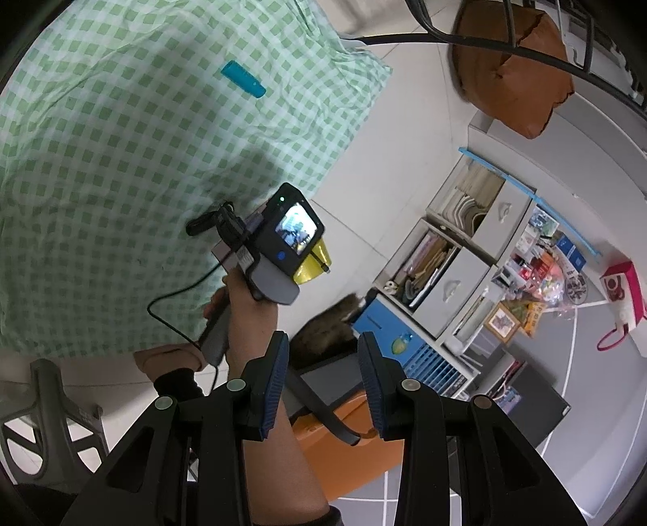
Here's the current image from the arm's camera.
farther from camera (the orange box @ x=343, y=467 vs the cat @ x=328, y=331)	orange box
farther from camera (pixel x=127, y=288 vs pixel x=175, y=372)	pixel x=175, y=372
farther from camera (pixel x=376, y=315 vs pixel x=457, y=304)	pixel x=376, y=315
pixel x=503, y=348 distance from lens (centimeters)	106.7
